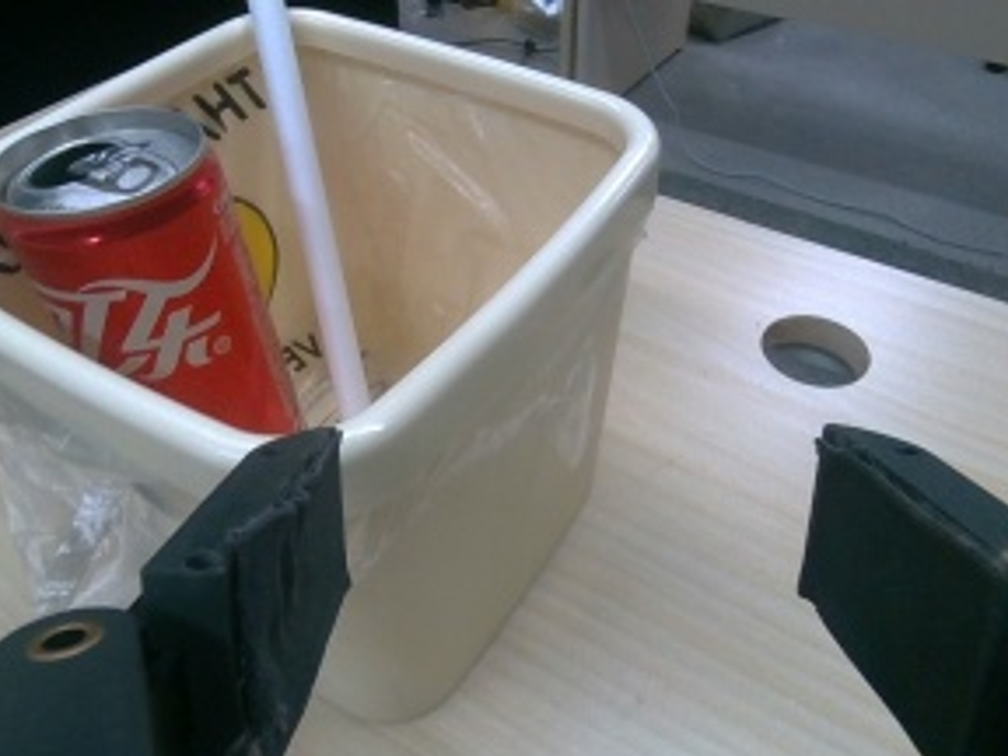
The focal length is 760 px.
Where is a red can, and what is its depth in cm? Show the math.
Position in the image: (106, 194)
Endpoints: (55, 317), (245, 254)
Size in pixels = sqrt((245 - 55)^2 + (317 - 254)^2) = 200 px
Physical size: about 5.1 cm
Distance from the camera = focal length * physical size / size in pixels = 760 * 5.1 / 200 = 19.4 cm
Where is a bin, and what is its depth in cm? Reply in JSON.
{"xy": [488, 166], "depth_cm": 25.5}
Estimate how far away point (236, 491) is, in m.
0.081
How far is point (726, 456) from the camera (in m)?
0.318
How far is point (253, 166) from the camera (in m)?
0.278
